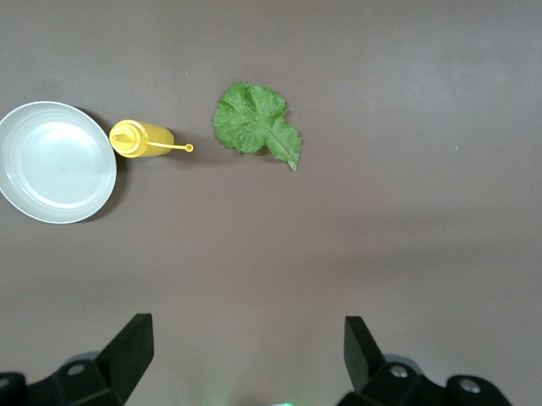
The side-to-side move that centers the gripper on the yellow bottle is 15.9 cm left.
The scene depth at the yellow bottle is 40.4 cm.
